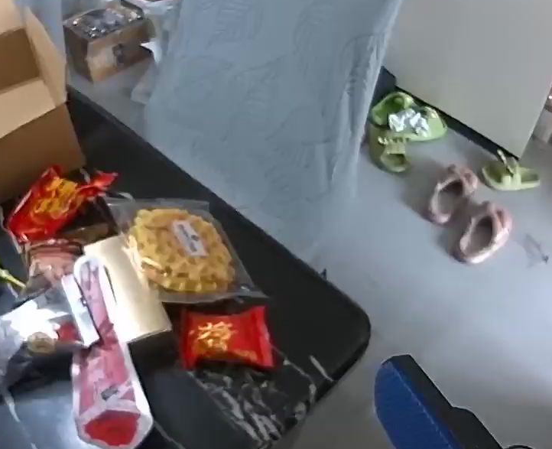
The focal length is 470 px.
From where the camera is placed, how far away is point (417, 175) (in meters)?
1.526

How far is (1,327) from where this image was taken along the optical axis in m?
0.304

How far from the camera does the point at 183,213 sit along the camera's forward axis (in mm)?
401

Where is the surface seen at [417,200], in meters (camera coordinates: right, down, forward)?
(0.452, -0.073, 1.456)

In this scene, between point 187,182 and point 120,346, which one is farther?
point 187,182

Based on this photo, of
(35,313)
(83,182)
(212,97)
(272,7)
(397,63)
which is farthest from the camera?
(397,63)

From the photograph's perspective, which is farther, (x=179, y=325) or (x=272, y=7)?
(x=272, y=7)

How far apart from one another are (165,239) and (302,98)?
16.51 inches

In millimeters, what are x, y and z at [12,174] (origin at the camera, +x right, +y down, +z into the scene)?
(-268, -52, 427)

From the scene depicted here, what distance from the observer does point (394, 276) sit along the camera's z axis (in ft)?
4.208

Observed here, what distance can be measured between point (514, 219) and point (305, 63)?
1.080 m

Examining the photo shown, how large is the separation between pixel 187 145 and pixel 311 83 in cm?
26.7

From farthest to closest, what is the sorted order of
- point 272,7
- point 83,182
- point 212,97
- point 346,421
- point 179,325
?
point 346,421, point 212,97, point 272,7, point 83,182, point 179,325

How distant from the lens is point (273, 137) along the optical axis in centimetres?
74.5

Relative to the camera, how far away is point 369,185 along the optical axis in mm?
1491

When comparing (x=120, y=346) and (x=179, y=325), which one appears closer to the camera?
(x=120, y=346)

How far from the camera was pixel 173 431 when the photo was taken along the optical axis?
316mm

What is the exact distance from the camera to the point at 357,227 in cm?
138.7

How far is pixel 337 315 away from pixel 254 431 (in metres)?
0.119

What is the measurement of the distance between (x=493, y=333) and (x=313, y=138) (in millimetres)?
831

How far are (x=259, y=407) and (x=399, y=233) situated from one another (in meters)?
1.111

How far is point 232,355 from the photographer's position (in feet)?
1.115

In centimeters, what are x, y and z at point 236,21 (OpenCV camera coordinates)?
(-5.4, -33.1, 71.8)
